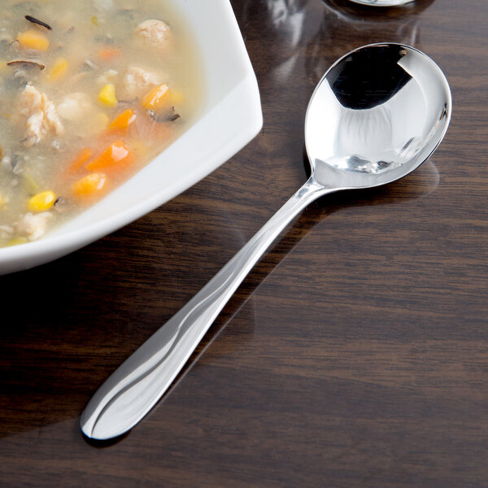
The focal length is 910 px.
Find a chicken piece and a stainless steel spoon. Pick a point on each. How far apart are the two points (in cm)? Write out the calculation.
Chicken piece: at (37, 116), depth: about 28.5 cm
Stainless steel spoon: at (341, 154), depth: about 29.8 cm
Offset across the image: about 9.7 cm
Depth offset = 29.8 - 28.5 = 1.3 cm
Straight-line distance = sqrt(offset across the image^2 + depth offset^2) = sqrt(9.7^2 + 1.3^2) = 9.8 cm
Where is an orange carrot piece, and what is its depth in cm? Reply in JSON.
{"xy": [113, 158], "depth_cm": 28.0}
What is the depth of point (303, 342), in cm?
26.1
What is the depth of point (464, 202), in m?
0.29
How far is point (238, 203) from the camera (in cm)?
28.9
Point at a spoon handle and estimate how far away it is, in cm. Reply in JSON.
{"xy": [180, 333], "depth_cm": 25.5}
